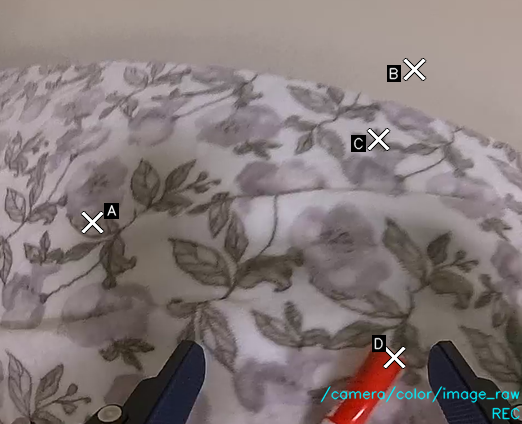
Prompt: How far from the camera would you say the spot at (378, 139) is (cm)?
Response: 28.8

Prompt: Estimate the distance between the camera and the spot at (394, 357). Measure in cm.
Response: 16.1

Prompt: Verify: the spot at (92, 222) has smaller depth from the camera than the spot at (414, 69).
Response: Yes

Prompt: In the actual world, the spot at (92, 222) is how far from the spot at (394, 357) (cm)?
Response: 23.8

